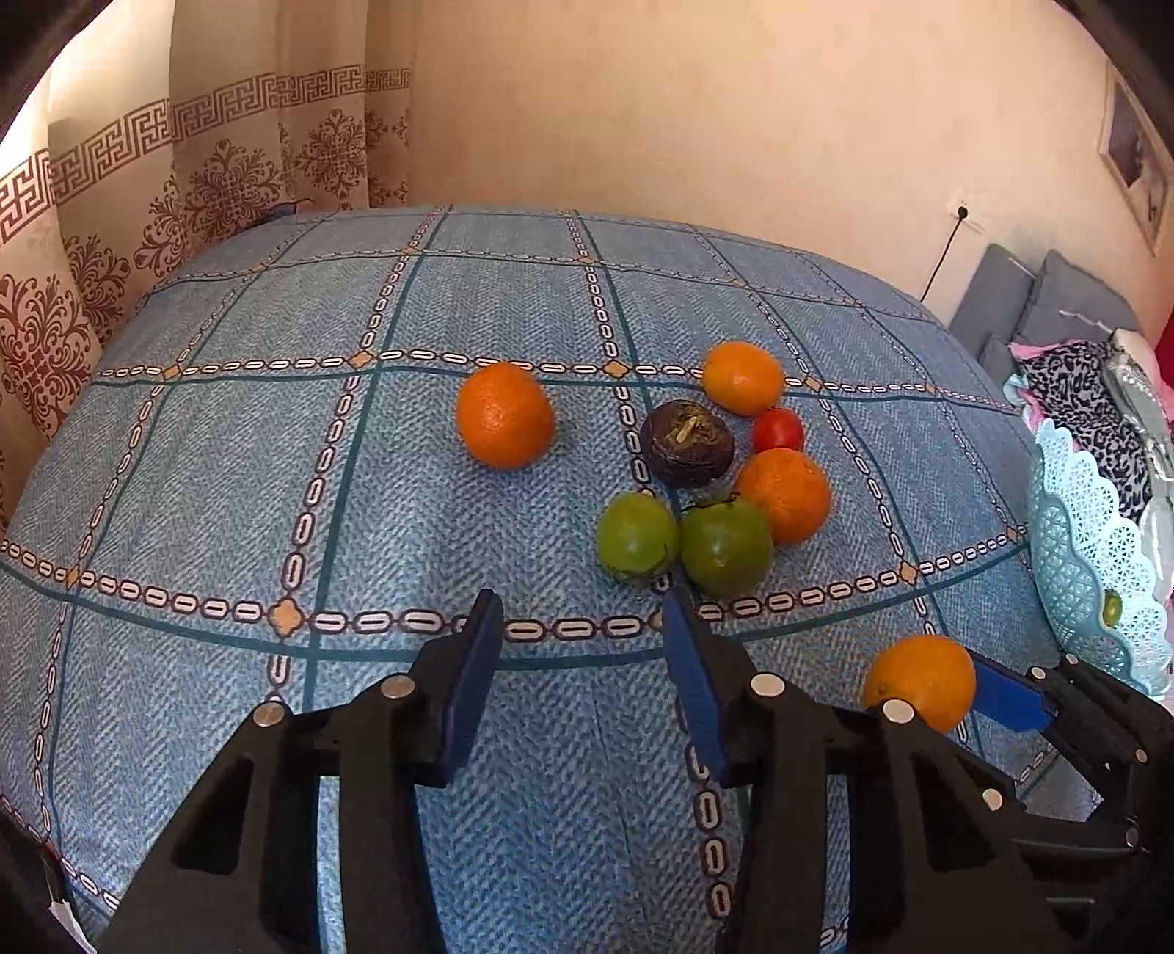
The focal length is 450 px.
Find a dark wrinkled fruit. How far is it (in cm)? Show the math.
Position in the image: (687, 442)
Endpoints: (665, 402), (708, 483)
Size in the image = √((708 - 665)² + (483 - 402)²) = 92 px
True size ≈ 3.7 cm
Depth = focal length · true size / size in the image = 450 · 3.7 / 92 = 18.1 cm
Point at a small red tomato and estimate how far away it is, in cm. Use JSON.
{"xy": [778, 431], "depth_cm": 18.4}
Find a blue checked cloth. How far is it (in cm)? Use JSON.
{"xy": [294, 478], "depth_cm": 15.0}
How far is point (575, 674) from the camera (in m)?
0.13
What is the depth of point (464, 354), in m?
0.21
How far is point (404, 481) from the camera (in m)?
0.16
